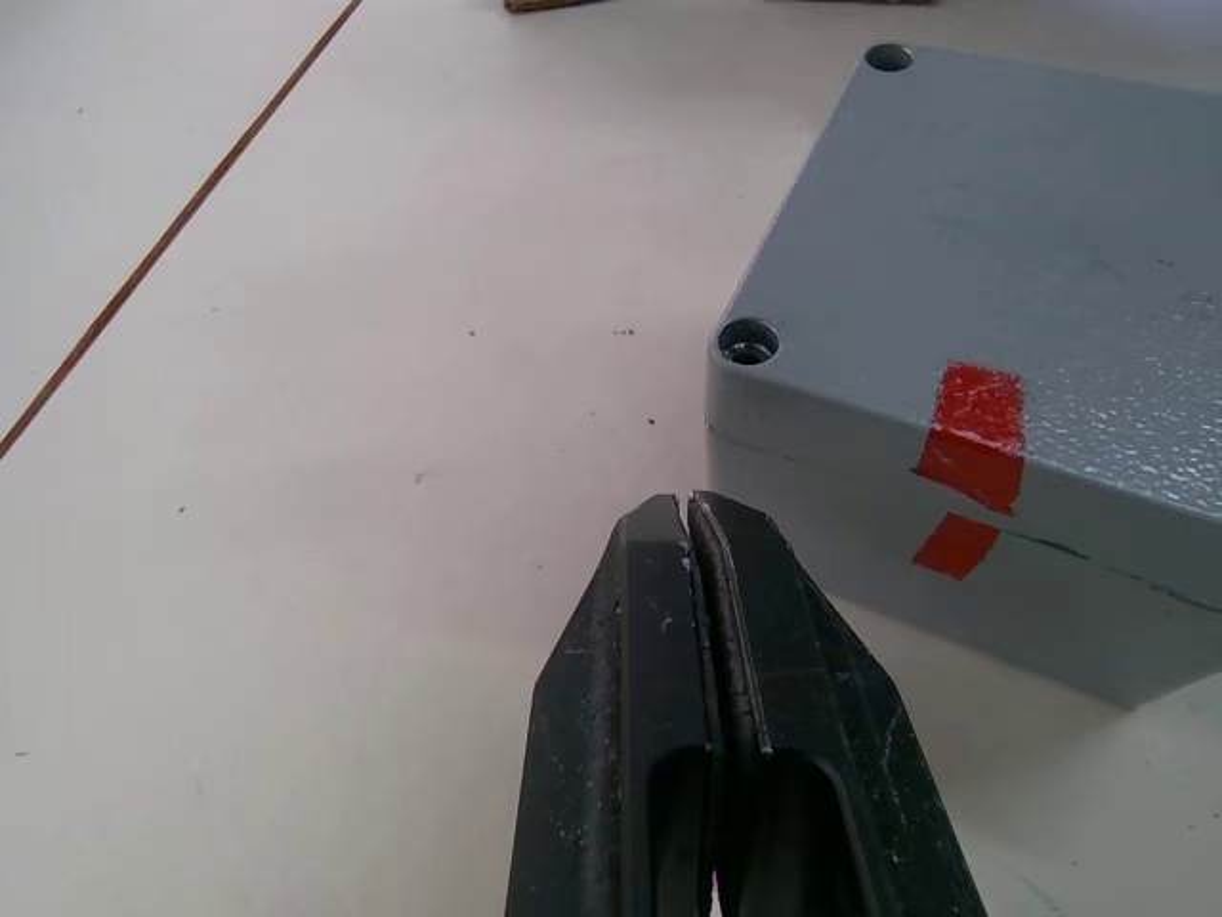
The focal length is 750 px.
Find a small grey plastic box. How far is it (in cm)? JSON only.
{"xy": [1003, 218], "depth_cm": 10.2}
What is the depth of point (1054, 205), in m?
0.102
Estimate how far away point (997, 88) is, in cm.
11.6
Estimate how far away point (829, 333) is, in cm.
9.4
